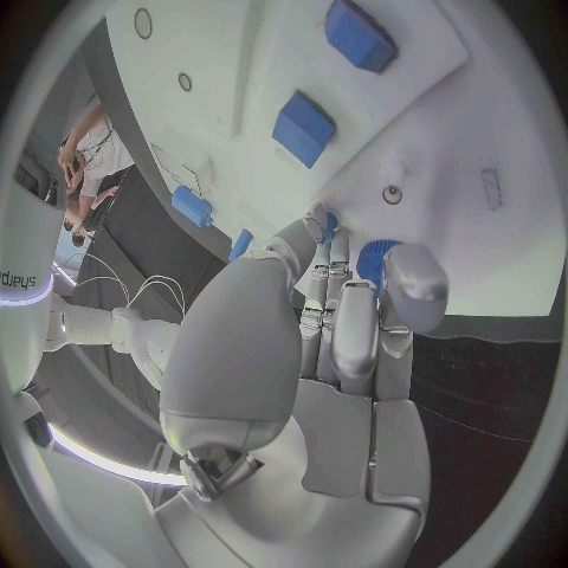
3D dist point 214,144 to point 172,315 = 1259 millimeters
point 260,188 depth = 127 millimeters
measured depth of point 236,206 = 181 millimeters
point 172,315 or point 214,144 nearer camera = point 214,144
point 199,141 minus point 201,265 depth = -1116 millimeters
